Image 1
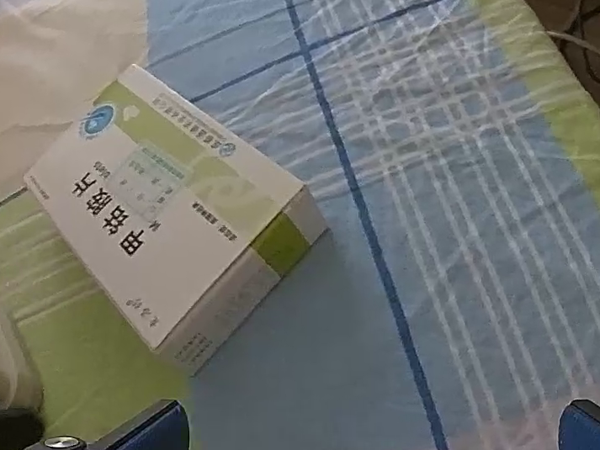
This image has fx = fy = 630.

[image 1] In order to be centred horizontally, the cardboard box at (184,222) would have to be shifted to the right.
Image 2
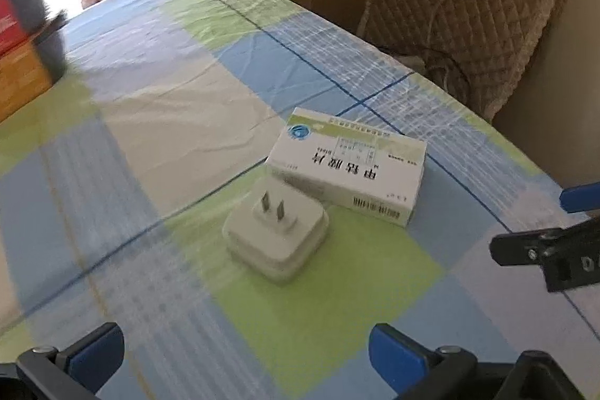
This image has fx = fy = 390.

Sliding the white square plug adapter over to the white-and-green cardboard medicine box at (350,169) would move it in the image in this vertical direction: up.
